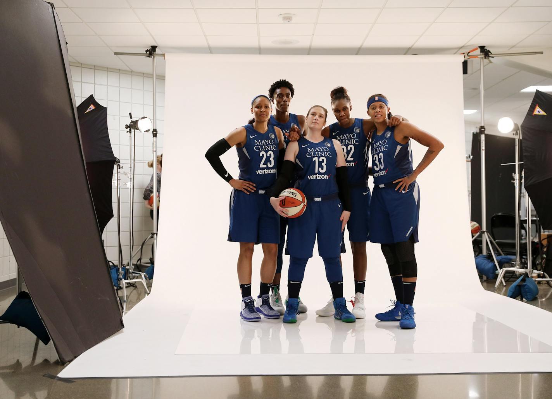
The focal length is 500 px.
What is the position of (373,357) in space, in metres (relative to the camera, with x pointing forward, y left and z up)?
(2.45, -0.48, -0.78)

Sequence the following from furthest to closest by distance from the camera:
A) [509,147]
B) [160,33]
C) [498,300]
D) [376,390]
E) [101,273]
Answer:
[509,147] > [160,33] > [498,300] > [101,273] > [376,390]

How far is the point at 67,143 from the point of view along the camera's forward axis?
264cm

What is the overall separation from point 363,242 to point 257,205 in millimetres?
774

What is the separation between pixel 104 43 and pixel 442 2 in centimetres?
345

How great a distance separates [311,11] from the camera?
4.45 m

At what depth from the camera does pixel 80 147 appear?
2.73 metres

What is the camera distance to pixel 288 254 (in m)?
3.18

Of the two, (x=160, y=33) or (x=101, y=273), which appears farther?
(x=160, y=33)

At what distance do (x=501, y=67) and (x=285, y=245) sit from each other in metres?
4.12

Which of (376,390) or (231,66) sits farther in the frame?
(231,66)

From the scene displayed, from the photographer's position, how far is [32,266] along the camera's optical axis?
224cm

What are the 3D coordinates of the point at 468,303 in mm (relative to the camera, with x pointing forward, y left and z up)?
(3963, -1537, -828)

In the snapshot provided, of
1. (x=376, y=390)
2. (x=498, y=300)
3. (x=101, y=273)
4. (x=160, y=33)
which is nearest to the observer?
(x=376, y=390)

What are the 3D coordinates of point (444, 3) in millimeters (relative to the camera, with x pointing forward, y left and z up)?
(4297, -1461, 1702)

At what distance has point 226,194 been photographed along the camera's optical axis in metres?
4.83

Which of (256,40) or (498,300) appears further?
(256,40)

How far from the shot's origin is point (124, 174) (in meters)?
4.55

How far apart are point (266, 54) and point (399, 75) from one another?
4.61 ft

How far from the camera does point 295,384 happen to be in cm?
210

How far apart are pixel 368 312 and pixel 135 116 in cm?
433

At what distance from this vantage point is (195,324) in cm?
324

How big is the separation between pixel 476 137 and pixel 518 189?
4.49 m
